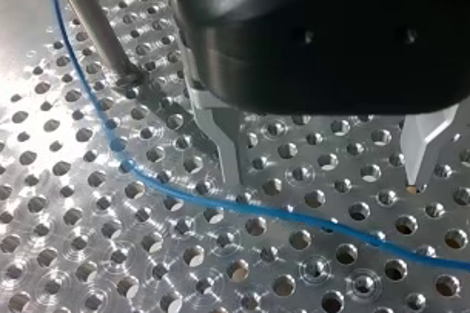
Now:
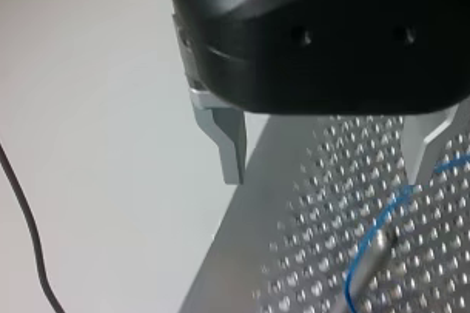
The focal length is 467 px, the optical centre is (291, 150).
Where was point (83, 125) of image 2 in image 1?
out of view
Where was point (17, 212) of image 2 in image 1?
out of view
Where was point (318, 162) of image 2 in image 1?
out of view
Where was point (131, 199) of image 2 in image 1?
out of view
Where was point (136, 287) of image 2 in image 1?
out of view
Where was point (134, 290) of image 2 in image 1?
out of view
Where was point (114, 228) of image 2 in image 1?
out of view
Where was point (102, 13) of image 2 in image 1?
out of view
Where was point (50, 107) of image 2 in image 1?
out of view
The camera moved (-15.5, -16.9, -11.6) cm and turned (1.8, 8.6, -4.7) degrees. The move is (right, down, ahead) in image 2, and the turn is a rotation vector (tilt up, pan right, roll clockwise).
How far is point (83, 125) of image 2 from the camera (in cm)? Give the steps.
Match in image 1: out of view, so can't triangulate
Depth by eye ≈ 43.4 cm
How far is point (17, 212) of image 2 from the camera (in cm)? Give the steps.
Match in image 1: out of view, so can't triangulate
Depth by eye ≈ 38.2 cm
